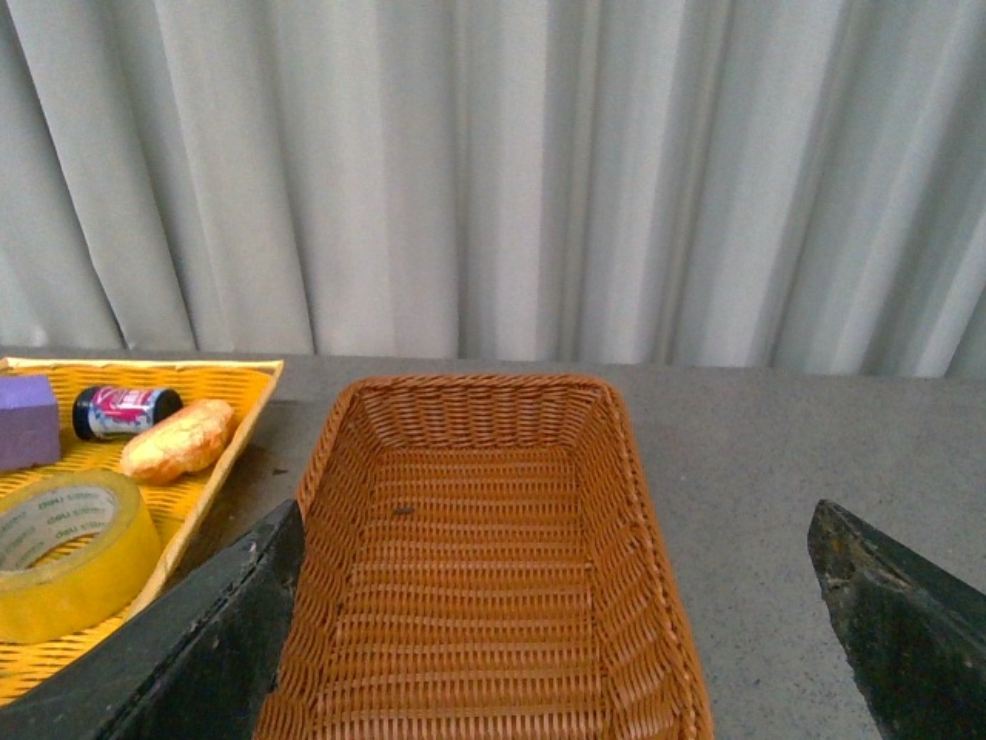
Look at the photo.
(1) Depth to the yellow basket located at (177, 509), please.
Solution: Approximately 479 millimeters.
